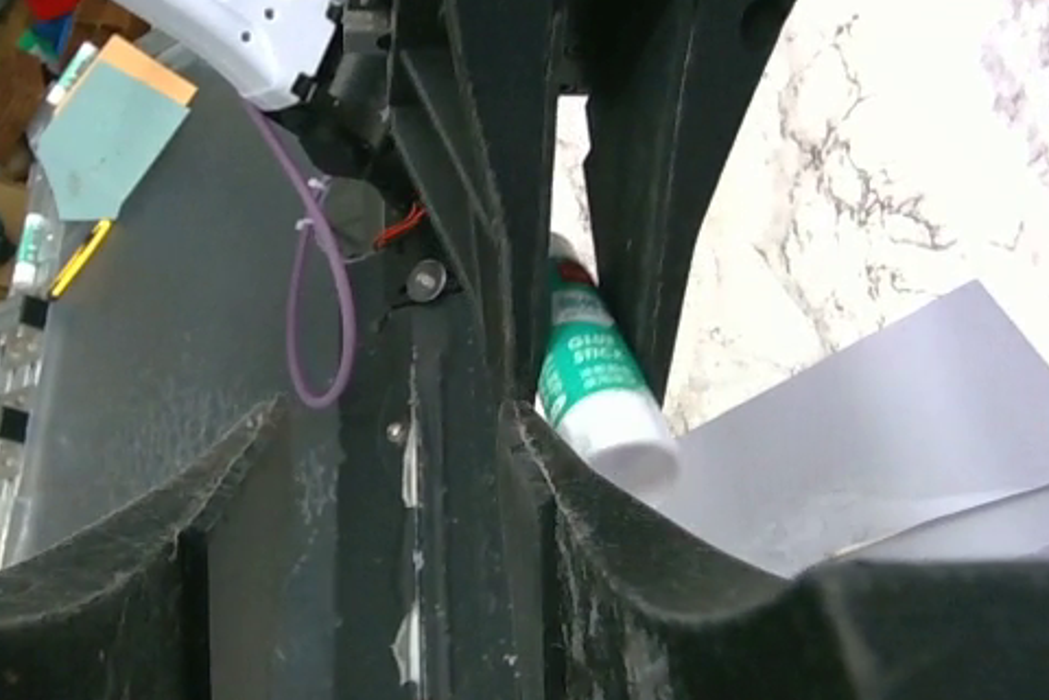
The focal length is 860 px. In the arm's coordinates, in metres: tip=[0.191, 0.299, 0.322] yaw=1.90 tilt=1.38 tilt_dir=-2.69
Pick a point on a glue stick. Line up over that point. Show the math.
Glue stick: pixel (599, 403)
Where the gripper would land: (796, 610)
Gap right in the image ≈ 0.033 m (measured in the arm's xy plane; from this camera angle, the point appears left of the landing spot)
Gap up in the image ≈ -0.001 m
Image right, in the arm's axes = (cos(yaw), sin(yaw)) = (cos(1.90), sin(1.90)) = (-0.323, 0.946)
Image up, in the arm's axes = (-sin(yaw), cos(yaw)) = (-0.946, -0.323)
Move = gap right × image right + gap up × image up = 0.033 × (-0.323, 0.946) + (-0.001) × (-0.946, -0.323) = (-0.010, 0.032) m
Target = tip + move = (0.191, 0.299) + (-0.010, 0.032) = (0.181, 0.331) m
Distance to move = √((-0.010)² + 0.032²) = 0.034 m
Lined up before the move (within 0.02 m)? 0.034 ≥ 0.02, so no
